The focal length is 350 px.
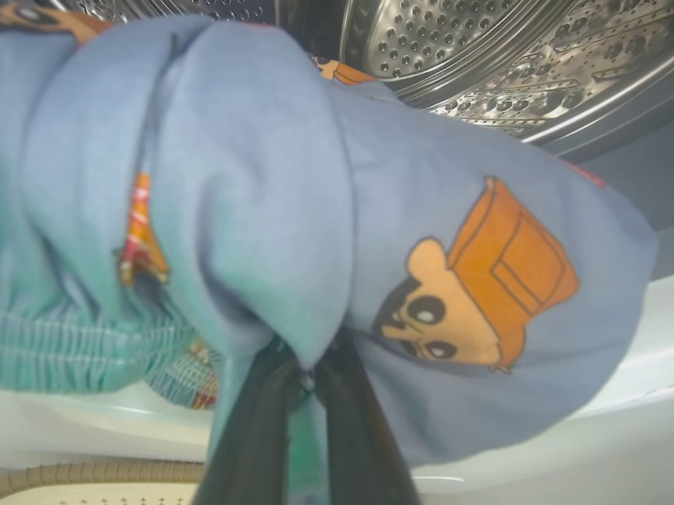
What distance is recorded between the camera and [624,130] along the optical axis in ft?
0.42

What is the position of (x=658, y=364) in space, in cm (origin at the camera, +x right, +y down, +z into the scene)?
(13.9, 4.9, 15.3)

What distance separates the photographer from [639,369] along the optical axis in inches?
6.11

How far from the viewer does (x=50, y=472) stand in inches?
7.06

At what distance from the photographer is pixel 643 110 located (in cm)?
12.7

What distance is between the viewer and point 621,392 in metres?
0.16

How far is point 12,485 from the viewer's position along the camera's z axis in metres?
0.17

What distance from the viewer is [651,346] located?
152mm

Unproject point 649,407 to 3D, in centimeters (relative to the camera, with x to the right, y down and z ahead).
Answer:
(15.3, 7.6, 17.2)

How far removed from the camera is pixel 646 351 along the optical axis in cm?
15.3

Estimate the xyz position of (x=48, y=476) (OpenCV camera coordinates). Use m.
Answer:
(-0.160, 0.125, 0.177)

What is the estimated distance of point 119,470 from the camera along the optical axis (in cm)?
19.1
